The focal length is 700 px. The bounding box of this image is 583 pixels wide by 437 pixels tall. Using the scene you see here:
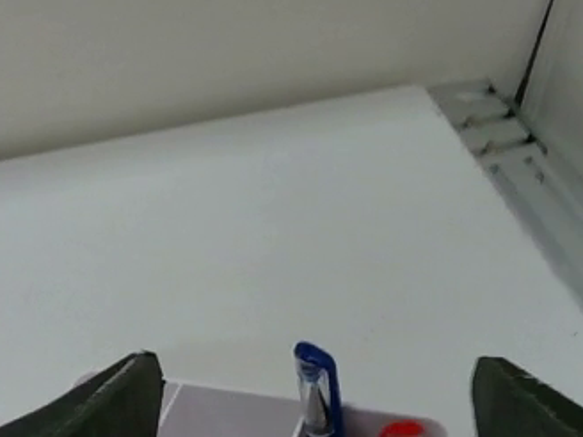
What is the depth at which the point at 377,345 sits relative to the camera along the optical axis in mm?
384

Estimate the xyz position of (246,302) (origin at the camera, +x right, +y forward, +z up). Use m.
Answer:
(-0.025, 0.398, -0.048)

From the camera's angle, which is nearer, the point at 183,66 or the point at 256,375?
the point at 256,375

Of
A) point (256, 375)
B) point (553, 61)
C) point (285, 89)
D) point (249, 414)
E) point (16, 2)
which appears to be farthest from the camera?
point (553, 61)

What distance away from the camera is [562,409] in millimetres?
104

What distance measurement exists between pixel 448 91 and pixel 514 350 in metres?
0.244

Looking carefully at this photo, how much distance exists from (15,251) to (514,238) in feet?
0.999

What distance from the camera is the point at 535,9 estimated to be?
534mm

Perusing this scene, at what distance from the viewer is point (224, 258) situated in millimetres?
418

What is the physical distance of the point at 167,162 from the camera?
0.467 meters

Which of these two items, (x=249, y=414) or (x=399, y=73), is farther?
(x=399, y=73)

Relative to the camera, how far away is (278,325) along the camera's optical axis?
38.9 centimetres

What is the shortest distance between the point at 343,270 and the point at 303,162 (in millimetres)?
93

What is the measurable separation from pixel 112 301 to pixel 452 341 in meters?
0.192

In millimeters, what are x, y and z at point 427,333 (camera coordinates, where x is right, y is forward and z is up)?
(77, 391, -65)

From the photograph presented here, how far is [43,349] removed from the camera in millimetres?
370

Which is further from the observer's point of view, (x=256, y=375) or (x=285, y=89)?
(x=285, y=89)

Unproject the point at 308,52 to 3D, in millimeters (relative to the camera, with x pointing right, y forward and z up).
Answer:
(12, 489, 113)

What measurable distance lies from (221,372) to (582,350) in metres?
0.204

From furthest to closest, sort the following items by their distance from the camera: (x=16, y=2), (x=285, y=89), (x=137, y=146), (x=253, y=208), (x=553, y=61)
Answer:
(x=553, y=61), (x=285, y=89), (x=137, y=146), (x=253, y=208), (x=16, y=2)

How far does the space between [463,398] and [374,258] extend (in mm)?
102

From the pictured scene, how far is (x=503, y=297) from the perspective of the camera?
1.348 feet

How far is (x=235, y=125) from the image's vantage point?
495 millimetres
